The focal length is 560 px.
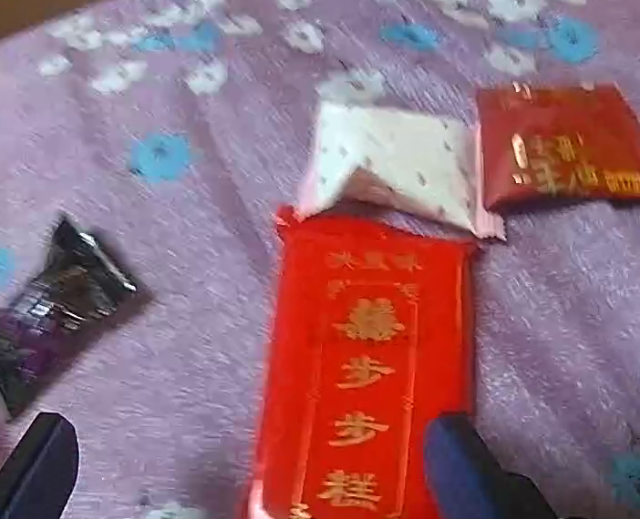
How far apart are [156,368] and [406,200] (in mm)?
91

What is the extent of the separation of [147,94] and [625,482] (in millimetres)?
233

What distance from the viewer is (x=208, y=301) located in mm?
173

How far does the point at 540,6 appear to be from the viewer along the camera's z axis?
0.229 meters

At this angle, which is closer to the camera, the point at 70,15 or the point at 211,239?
the point at 211,239

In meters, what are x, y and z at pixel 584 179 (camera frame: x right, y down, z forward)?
(0.085, -0.025, 0.164)

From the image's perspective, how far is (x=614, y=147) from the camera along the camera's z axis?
0.171 metres

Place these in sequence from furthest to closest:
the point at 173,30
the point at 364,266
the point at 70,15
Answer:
1. the point at 70,15
2. the point at 173,30
3. the point at 364,266

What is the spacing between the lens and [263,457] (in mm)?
131

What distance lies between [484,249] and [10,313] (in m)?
0.159

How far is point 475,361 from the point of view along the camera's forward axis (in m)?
0.151

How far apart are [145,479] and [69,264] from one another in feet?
0.250

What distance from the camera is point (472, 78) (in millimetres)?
207

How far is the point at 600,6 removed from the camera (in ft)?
0.749

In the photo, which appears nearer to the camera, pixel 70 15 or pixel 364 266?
pixel 364 266

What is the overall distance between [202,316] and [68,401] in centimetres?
5.1

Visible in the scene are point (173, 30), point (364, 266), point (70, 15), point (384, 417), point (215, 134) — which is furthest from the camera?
point (70, 15)

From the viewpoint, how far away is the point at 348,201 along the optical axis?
0.170 m

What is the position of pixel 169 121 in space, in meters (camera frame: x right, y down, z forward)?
(-0.061, -0.057, 0.221)

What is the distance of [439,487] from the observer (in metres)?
0.104

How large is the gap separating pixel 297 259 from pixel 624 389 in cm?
10.1

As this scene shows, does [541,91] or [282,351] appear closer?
[282,351]

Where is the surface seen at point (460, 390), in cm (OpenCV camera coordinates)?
(3.6, 3.3, 13.8)
